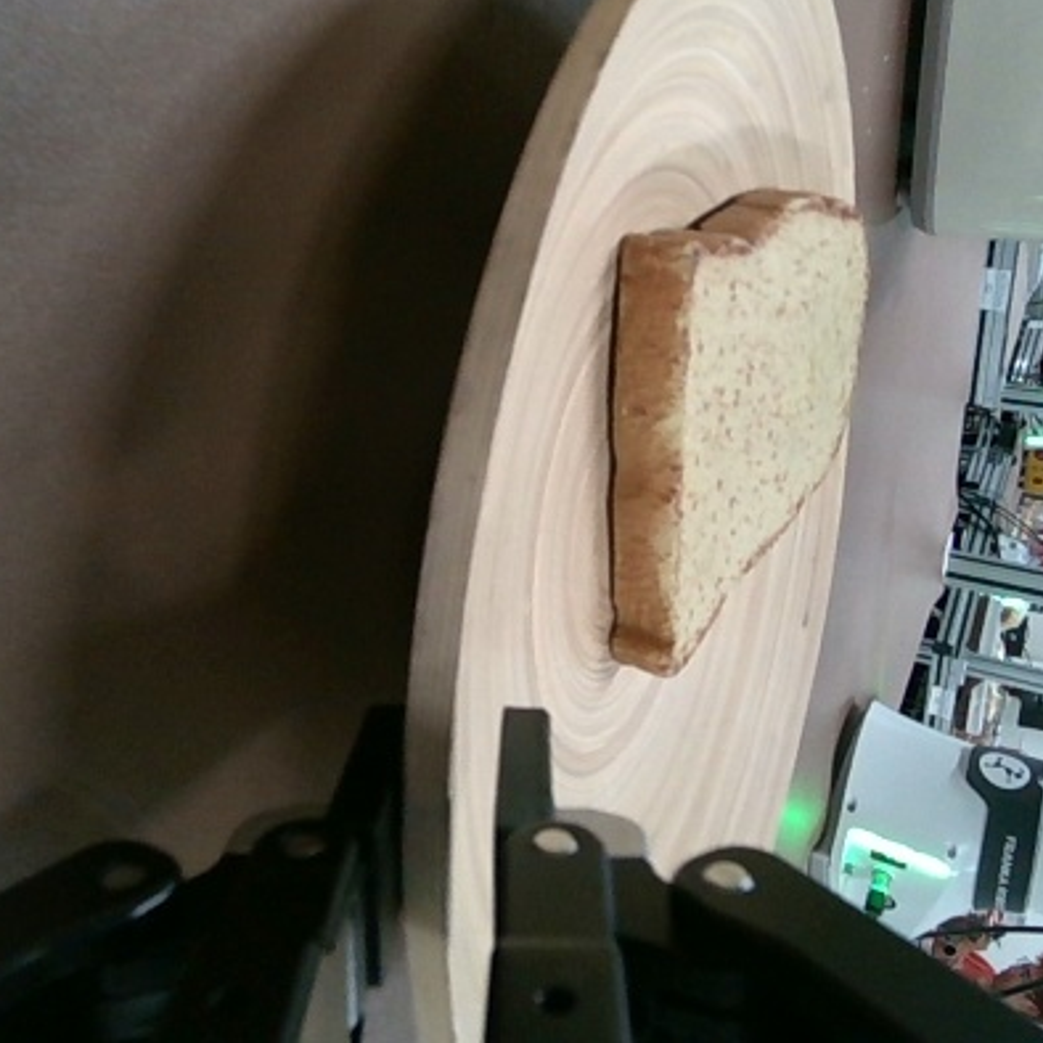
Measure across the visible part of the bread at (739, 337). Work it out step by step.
Real size ≈ 10.7 cm
Opposite edges: (727, 594), (746, 198)
Size in the image = √((746 − 727)² + (594 − 198)²) = 396 px
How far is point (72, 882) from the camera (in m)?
0.109
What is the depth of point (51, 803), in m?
0.141
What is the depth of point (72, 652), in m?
0.140
